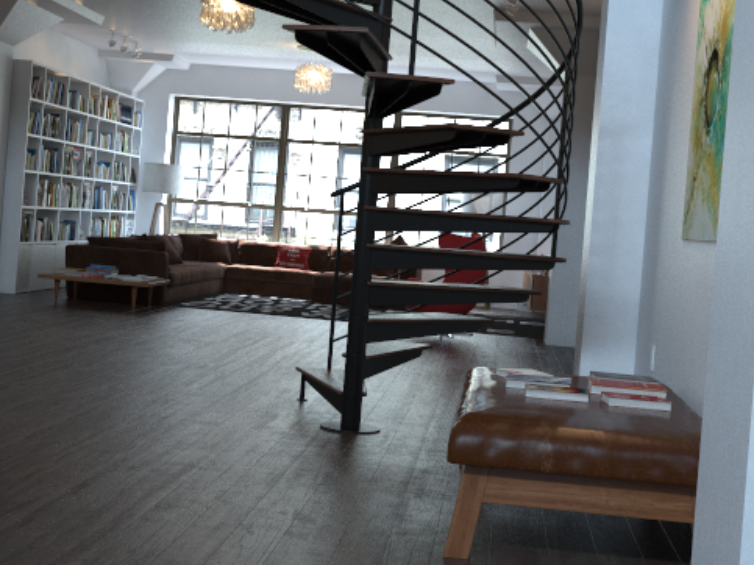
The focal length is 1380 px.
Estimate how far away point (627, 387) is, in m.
5.29
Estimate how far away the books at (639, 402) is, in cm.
498.4
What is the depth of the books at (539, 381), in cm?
531.3
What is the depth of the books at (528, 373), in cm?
563.6
